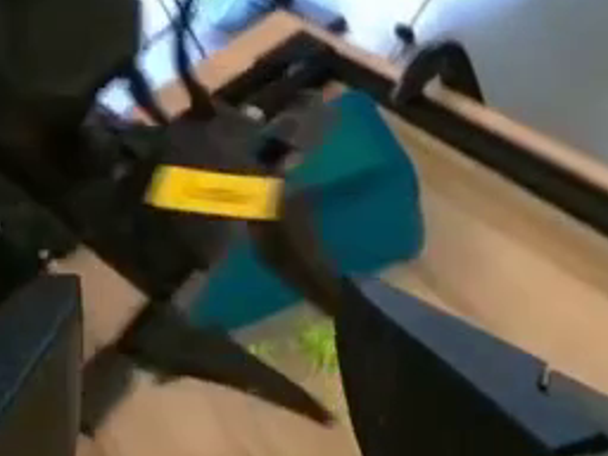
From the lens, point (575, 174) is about 53.0 cm away.
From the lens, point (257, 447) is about 47.4 cm away.
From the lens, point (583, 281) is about 48.9 cm away.
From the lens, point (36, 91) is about 25.3 cm away.
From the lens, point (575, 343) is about 46.1 cm away.
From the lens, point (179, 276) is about 32.5 cm away.
